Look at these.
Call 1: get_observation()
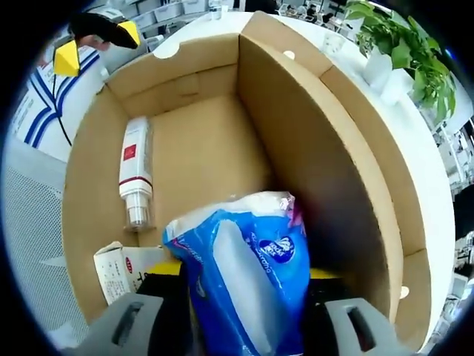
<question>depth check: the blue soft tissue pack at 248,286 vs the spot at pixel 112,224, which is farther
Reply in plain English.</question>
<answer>The farther one is the spot at pixel 112,224.</answer>
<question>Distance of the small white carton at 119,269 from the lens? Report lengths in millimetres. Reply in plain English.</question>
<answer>The depth is 57 millimetres.</answer>
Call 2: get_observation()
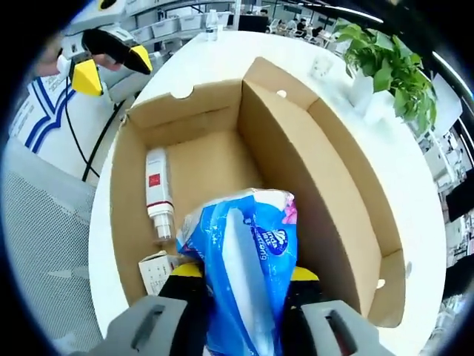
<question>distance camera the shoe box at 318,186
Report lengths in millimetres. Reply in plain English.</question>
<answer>The shoe box at 318,186 sits about 111 millimetres away.</answer>
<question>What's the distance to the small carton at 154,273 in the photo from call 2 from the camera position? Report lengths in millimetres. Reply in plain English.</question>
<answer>About 92 millimetres from the camera.</answer>
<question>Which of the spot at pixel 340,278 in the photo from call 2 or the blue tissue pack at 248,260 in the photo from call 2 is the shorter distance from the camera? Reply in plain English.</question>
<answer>The closer one is the blue tissue pack at 248,260 in the photo from call 2.</answer>
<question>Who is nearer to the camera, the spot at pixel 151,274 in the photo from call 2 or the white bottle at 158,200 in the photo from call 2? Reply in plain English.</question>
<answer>The spot at pixel 151,274 in the photo from call 2 sits closer.</answer>
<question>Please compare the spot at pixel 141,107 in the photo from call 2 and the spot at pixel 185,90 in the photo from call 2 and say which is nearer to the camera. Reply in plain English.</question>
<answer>That would be the spot at pixel 141,107 in the photo from call 2.</answer>
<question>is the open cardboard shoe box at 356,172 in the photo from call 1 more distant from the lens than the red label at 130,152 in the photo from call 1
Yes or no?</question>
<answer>no</answer>
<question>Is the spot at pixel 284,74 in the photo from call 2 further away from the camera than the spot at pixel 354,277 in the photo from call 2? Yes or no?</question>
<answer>yes</answer>
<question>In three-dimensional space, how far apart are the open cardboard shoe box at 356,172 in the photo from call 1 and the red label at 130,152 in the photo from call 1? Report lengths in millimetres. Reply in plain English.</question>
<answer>Looks like 170 millimetres.</answer>
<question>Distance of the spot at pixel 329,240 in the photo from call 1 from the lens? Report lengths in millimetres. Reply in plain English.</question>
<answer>I'd say 87 millimetres.</answer>
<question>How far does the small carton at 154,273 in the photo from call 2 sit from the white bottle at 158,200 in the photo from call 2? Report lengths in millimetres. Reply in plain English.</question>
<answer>Approximately 82 millimetres.</answer>
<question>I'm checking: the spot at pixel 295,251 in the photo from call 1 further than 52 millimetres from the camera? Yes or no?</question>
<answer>yes</answer>
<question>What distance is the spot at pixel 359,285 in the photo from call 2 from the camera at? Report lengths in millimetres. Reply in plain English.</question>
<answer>Maybe 82 millimetres.</answer>
